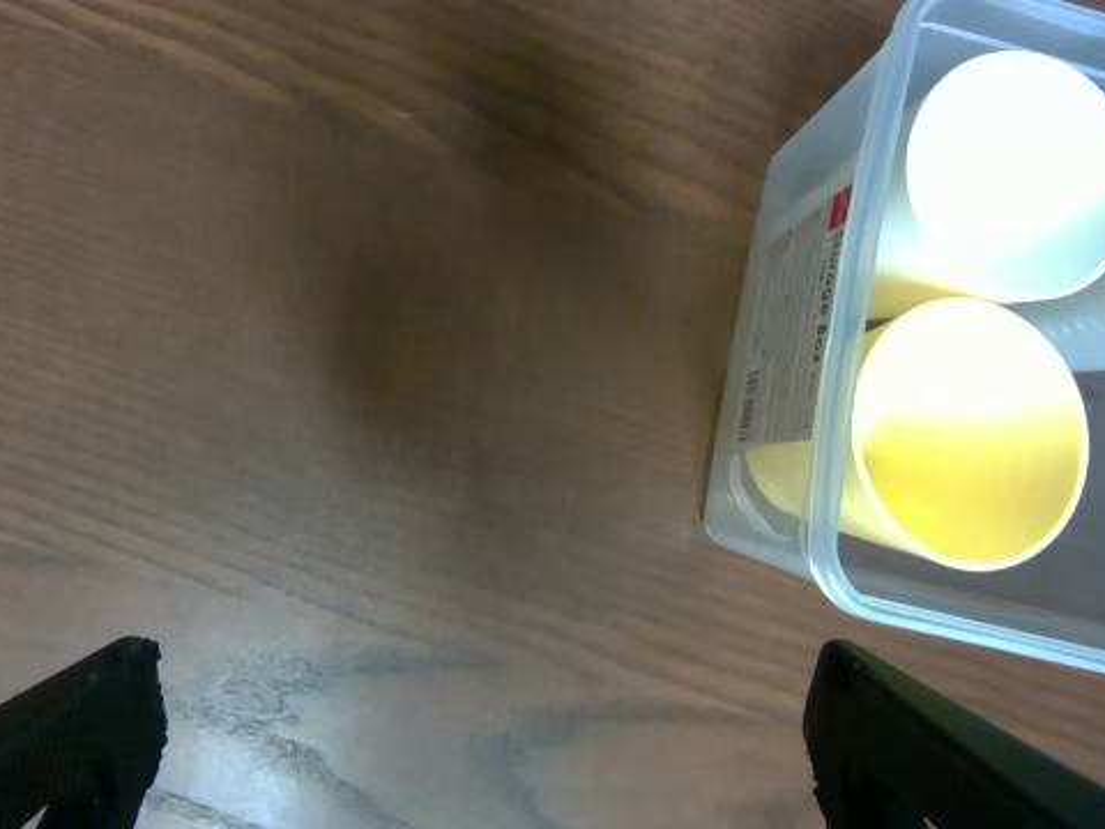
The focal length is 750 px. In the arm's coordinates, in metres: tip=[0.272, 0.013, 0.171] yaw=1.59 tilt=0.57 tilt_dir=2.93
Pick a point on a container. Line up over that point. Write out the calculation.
Container: pixel (1096, 609)
Where the gripper would land: (399, 555)
Gap right in the picture ≈ 0.291 m
Gap up in the picture ≈ -0.025 m
Picture right, in the arm's axes = (cos(yaw), sin(yaw)) = (cos(1.59), sin(1.59)) = (-0.019, 1.000)
Picture up, in the arm's axes = (-sin(yaw), cos(yaw)) = (-1.000, -0.019)
Move = gap right · picture right + gap up · picture up = 0.291 · (-0.019, 1.000) + (-0.025) · (-1.000, -0.019) = (0.019, 0.291) m
Target = tip + move = (0.272, 0.013) + (0.019, 0.291) = (0.291, 0.304) m
Distance to move = √(0.019² + 0.291²) = 0.292 m
Lined up already (within 0.02 m)? 0.292 ≥ 0.02, so no
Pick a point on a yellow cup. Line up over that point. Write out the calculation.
Yellow cup: pixel (968, 452)
Where the gripper would land: (399, 555)
Gap right in the picture ≈ 0.179 m
Gap up in the picture ≈ 0.037 m
Picture right, in the arm's axes = (cos(yaw), sin(yaw)) = (cos(1.59), sin(1.59)) = (-0.019, 1.000)
Picture up, in the arm's axes = (-sin(yaw), cos(yaw)) = (-1.000, -0.019)
Move = gap right · picture right + gap up · picture up = 0.179 · (-0.019, 1.000) + 0.037 · (-1.000, -0.019) = (-0.040, 0.178) m
Target = tip + move = (0.272, 0.013) + (-0.040, 0.178) = (0.232, 0.191) m
Distance to move = √((-0.040)² + 0.178²) = 0.182 m
Lined up already (within 0.02 m)? 0.182 ≥ 0.02, so no
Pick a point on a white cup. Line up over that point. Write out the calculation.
White cup: pixel (1014, 192)
Where the gripper would land: (399, 555)
Gap right in the picture ≈ 0.177 m
Gap up in the picture ≈ 0.114 m
Picture right, in the arm's axes = (cos(yaw), sin(yaw)) = (cos(1.59), sin(1.59)) = (-0.019, 1.000)
Picture up, in the arm's axes = (-sin(yaw), cos(yaw)) = (-1.000, -0.019)
Move = gap right · picture right + gap up · picture up = 0.177 · (-0.019, 1.000) + 0.114 · (-1.000, -0.019) = (-0.117, 0.175) m
Target = tip + move = (0.272, 0.013) + (-0.117, 0.175) = (0.155, 0.188) m
Distance to move = √((-0.117)² + 0.175²) = 0.211 m
Lined up already (within 0.02 m)? 0.211 ≥ 0.02, so no
